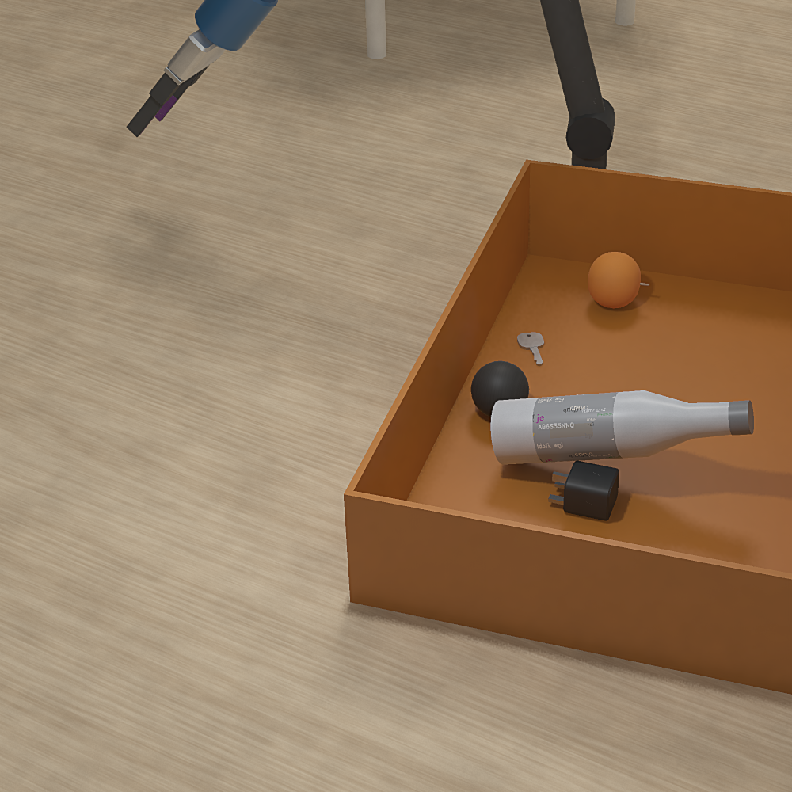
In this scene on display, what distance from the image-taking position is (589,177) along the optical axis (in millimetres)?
1704

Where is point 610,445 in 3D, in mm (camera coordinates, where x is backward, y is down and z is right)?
(-1394, 44, 191)

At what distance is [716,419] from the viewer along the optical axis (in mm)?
1367

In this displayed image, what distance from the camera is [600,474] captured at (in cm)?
140.5

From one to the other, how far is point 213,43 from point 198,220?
22.8 centimetres

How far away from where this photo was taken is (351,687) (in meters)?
1.257

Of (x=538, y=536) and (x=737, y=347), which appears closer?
(x=538, y=536)

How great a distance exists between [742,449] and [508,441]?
0.235 metres

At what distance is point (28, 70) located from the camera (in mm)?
2240

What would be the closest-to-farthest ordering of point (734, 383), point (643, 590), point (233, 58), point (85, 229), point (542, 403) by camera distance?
point (643, 590), point (542, 403), point (734, 383), point (85, 229), point (233, 58)

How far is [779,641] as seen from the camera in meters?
1.210

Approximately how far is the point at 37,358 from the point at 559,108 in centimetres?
82.2

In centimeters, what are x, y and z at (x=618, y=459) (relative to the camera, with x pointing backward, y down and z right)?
(-147.9, 6.0, 21.1)

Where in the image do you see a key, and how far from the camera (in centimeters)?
(531, 344), 163.2 centimeters

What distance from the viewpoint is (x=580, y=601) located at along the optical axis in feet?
4.108

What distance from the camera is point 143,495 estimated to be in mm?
1461

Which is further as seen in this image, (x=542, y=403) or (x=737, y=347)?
(x=737, y=347)

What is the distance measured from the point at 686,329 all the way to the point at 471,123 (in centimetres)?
54.6

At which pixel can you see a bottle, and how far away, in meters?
(607, 425), 1.389 meters
